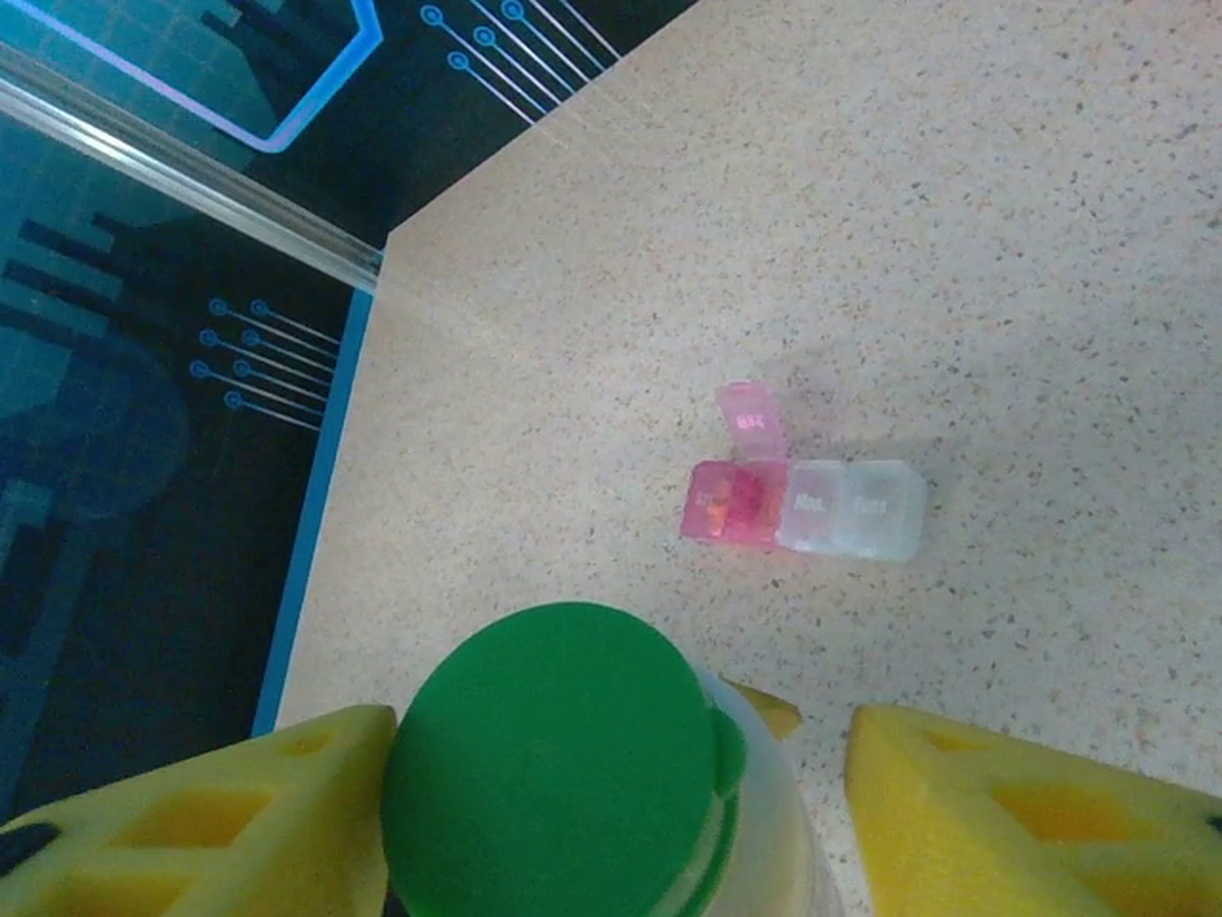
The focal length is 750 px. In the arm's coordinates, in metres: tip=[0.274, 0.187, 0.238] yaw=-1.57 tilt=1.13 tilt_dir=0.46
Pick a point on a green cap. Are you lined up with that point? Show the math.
Green cap: pixel (554, 765)
Spot straight below the gripper: (624, 743)
Offset right in the picture ~ 0.005 m, after correcting for the viewing angle (in raw pixels, the point is left of the landing spot)
Offset up in the picture ~ -0.004 m
Picture right, in the arm's axes = (cos(yaw), sin(yaw)) = (cos(-1.57), sin(-1.57)) = (0.001, -1.000)
Picture up, in the arm's axes = (-sin(yaw), cos(yaw)) = (1.000, 0.001)
Move = offset right * picture right + offset up * picture up = 0.005 * (0.001, -1.000) + (-0.004) * (1.000, 0.001) = (-0.004, -0.005) m
Target = tip + move = (0.274, 0.187) + (-0.004, -0.005) = (0.270, 0.182) m
Length of the move = sqrt((-0.004)**2 + (-0.005)**2) = 0.006 m
Lined up (within 0.02 m)? 0.006 < 0.02, so yes
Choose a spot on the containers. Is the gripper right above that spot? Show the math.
Containers: pixel (806, 507)
Spot straight below the gripper: (624, 743)
Offset right in the picture ~ -0.079 m, after correcting for the viewing angle (in raw pixels, the point is right of the landing spot)
Offset up in the picture ~ 0.123 m
Picture right, in the arm's axes = (cos(yaw), sin(yaw)) = (cos(-1.57), sin(-1.57)) = (0.001, -1.000)
Picture up, in the arm's axes = (-sin(yaw), cos(yaw)) = (1.000, 0.001)
Move = offset right * picture right + offset up * picture up = -0.079 * (0.001, -1.000) + 0.123 * (1.000, 0.001) = (0.123, 0.079) m
Target = tip + move = (0.274, 0.187) + (0.123, 0.079) = (0.397, 0.266) m
Length of the move = sqrt(0.123**2 + 0.079**2) = 0.146 m
Lined up (within 0.02 m)? 0.146 >= 0.02, so no
